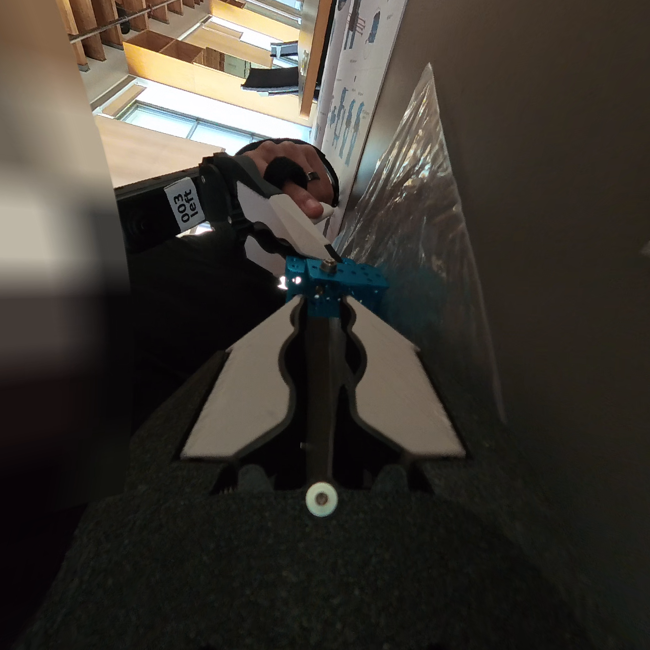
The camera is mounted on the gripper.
| est. distance the printed sheet @ x=355, y=88 to the plastic bag @ x=414, y=210 | 22.8 cm |
| the plastic bag @ x=414, y=210 distance from lens | 14.3 cm |
| distance from camera to the printed sheet @ x=355, y=88 | 27.9 cm |
| the spot at pixel x=213, y=201 depth (from camera) | 23.5 cm |
| larger camera distance the spot at pixel x=306, y=199 or the silver nut @ x=328, y=267 | the spot at pixel x=306, y=199 |
| the bracket @ x=351, y=281 distance from viewpoint | 15.1 cm |
| the spot at pixel x=621, y=133 camera depth | 6.1 cm |
